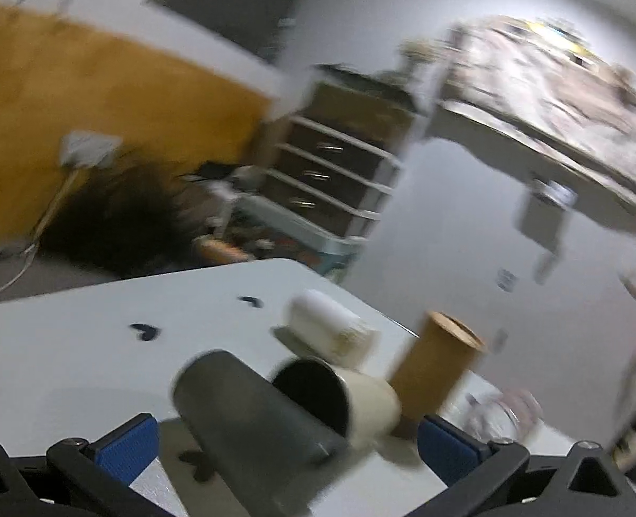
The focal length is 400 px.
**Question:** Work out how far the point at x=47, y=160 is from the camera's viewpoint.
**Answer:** Around 74.4 cm

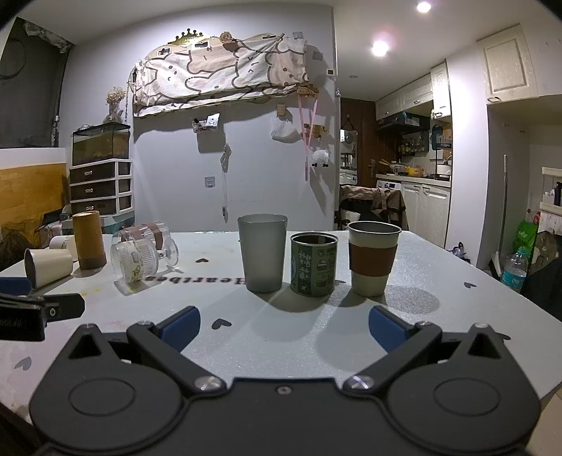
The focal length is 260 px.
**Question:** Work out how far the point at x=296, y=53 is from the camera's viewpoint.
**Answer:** Around 107.0 cm

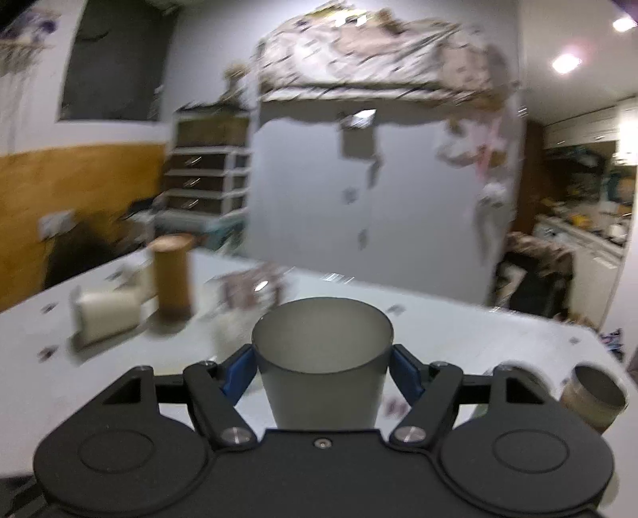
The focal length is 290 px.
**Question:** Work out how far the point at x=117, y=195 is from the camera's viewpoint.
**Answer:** Around 109.0 cm

